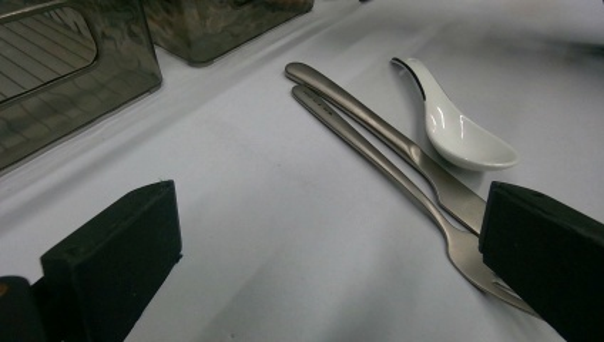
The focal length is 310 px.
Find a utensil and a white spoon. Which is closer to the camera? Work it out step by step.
Utensil: at (465, 255), depth ≈ 13.7 cm
White spoon: at (465, 143), depth ≈ 17.5 cm
Depths: 13.7 < 17.5
Closer to the camera: utensil
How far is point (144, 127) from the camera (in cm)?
17.5
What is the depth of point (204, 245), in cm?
13.2
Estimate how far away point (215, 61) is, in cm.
22.4
